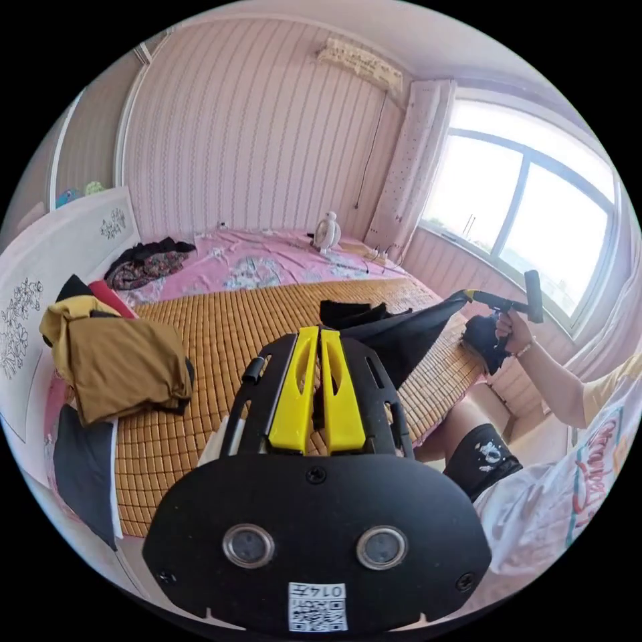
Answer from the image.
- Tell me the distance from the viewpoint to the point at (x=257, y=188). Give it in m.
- Around 1.300 metres.
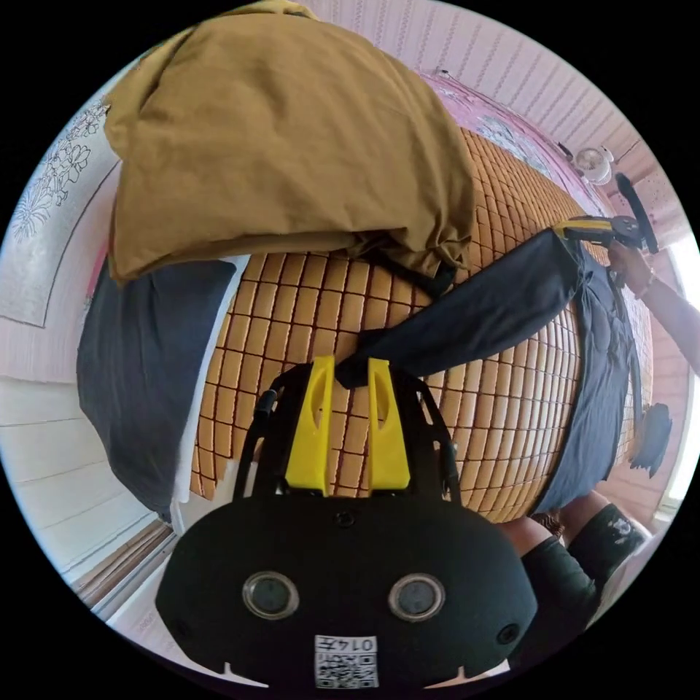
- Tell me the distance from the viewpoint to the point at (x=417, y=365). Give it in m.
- Around 0.184 metres.
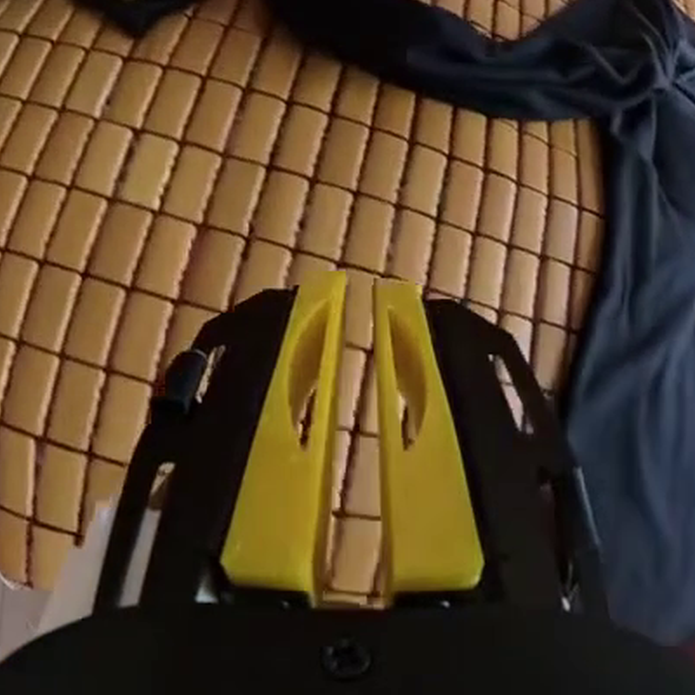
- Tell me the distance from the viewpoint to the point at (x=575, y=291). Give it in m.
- Around 0.254 metres.
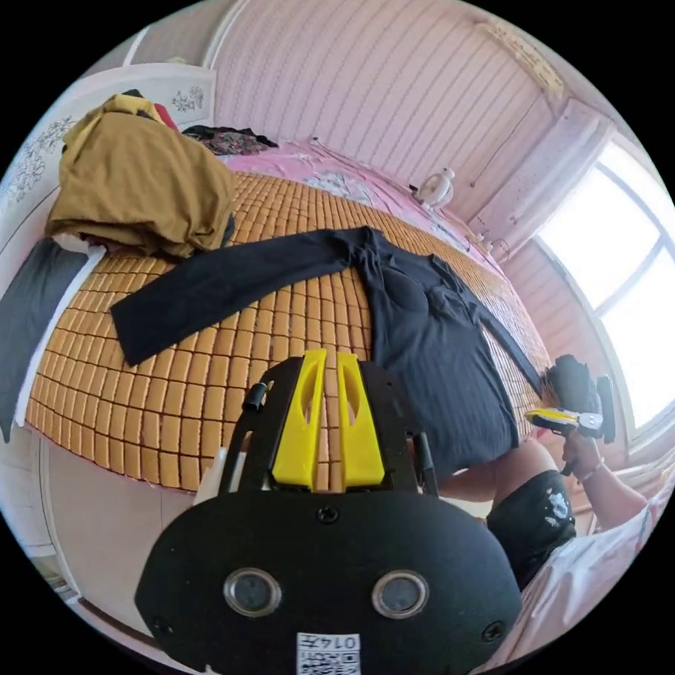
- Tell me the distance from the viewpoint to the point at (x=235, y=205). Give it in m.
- Around 0.374 metres.
